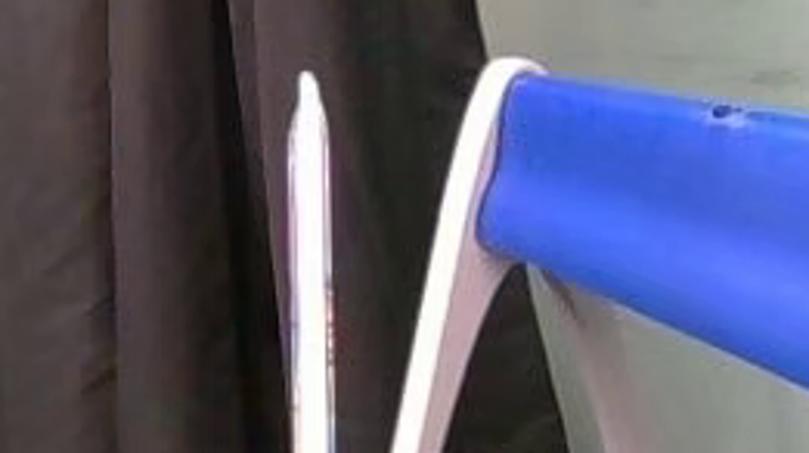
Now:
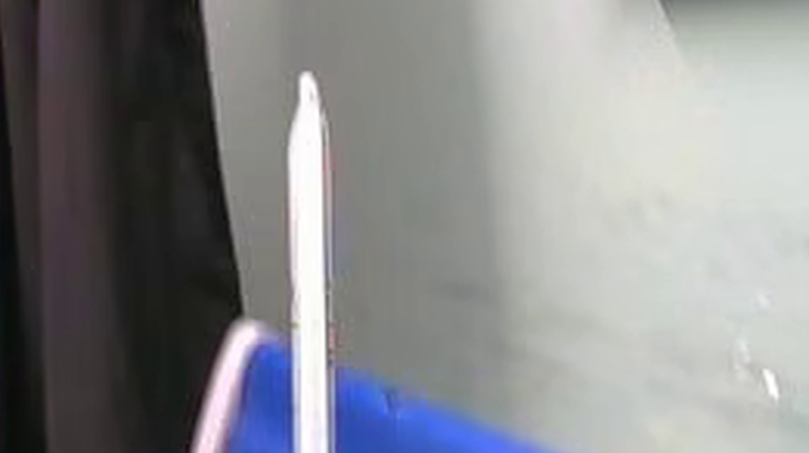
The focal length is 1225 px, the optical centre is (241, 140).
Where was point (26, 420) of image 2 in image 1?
[252, 241]
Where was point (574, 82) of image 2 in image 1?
out of view
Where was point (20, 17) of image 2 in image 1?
out of view
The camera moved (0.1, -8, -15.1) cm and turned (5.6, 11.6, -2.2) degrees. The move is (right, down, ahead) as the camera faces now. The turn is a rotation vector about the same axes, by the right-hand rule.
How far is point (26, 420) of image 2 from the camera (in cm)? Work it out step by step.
In image 1: (252, 241)
Lens distortion: small
Corrected for the turn = (252, 241) rotated by (-5.6, -11.6, 2.2) degrees = (-7, 362)
Shift in y = 362 - 420 = -58 px
Pixels from centre = 362 - 140 = 222 px
Depth = (focal length * move down - pixels from centre * move ahead) / shift = (1225 * (-8) - 222 * (-15.1)) / (-58) = (-9800 - (-3352.2)) / (-58) = -6447.8 / (-58) = 111.2 cm
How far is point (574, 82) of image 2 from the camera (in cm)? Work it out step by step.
In image 1: out of view, so can't triangulate
Estimated depth: about 95.0 cm
